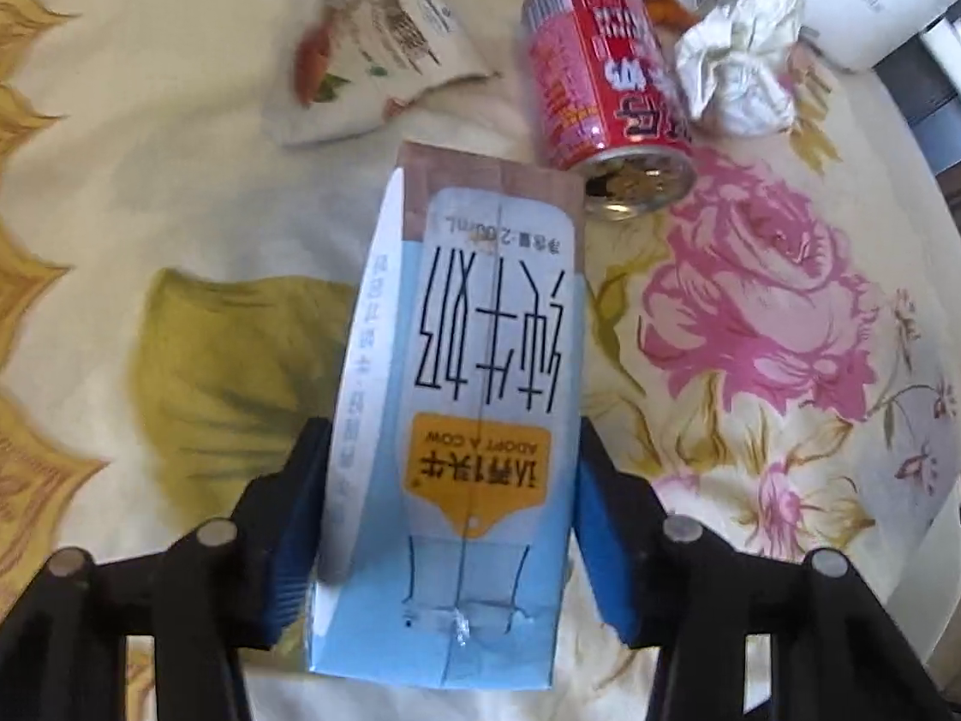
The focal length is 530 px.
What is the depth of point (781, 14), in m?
0.160
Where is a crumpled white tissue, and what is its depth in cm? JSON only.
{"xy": [738, 61], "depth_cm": 15.8}
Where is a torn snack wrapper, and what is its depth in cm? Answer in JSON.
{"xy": [374, 42], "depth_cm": 17.3}
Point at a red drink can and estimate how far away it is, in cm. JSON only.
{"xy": [599, 76], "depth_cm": 14.8}
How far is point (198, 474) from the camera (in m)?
0.126
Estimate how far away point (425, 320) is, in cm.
10.4
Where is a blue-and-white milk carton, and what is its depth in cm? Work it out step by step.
Location: (469, 402)
Edges: (337, 407), (578, 436)
Apparent span = sqrt((578 - 337)**2 + (436 - 407)**2) = 243 px
Physical span ~ 4.8 cm
Depth = focal length * physical span / apparent span = 530 * 4.8 / 243 = 10.5 cm
